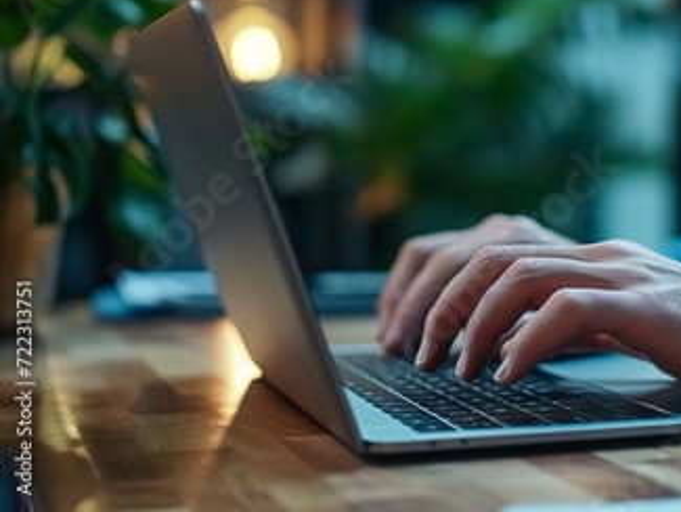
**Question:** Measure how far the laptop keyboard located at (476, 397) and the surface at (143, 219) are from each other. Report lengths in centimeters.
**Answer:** Around 48.9 cm.

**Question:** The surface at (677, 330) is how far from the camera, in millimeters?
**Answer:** Maybe 933 mm.

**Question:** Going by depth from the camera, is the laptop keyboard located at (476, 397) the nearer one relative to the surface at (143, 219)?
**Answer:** yes

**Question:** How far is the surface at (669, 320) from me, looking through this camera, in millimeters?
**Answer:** 933 mm or so.

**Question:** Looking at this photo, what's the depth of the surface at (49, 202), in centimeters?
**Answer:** About 131.1 cm.

